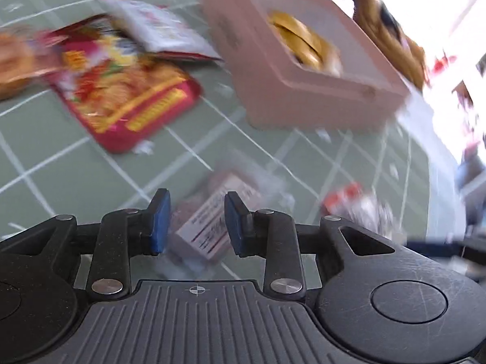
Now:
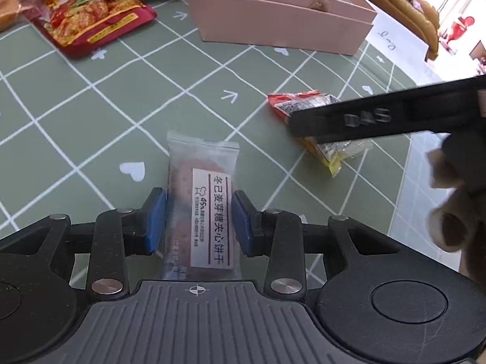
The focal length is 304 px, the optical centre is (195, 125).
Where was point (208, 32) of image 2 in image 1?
[259, 118]
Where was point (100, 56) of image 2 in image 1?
[146, 151]
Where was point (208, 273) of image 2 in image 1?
out of view
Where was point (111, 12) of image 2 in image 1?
[152, 85]
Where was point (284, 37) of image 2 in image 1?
[329, 122]
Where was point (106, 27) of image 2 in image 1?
[149, 108]
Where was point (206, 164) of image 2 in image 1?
hidden
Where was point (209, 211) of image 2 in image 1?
hidden
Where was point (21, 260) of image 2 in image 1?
on the gripper
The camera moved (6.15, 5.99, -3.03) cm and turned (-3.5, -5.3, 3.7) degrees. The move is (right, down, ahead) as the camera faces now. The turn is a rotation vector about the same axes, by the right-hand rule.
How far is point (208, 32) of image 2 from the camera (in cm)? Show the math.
In image 1: (259, 118)
Lens distortion: small
Without the rotation = (259, 118) rotated by (3.5, 5.3, -3.7) degrees = (288, 94)
Disparity in x = 288 - 208 = 80 px
Pixels from centre = 288 - 195 = 93 px
Depth = (focal length × move right - pixels from centre × move ahead) / disparity = (304 × 6.15 - 93 × (-3.03)) / 80 = (1869.6 - (-281.79)) / 80 = 2151.39 / 80 = 26.9 cm
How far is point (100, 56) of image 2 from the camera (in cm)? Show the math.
In image 1: (146, 151)
Lens distortion: too large to triangulate
Estimated depth ≈ 22.6 cm
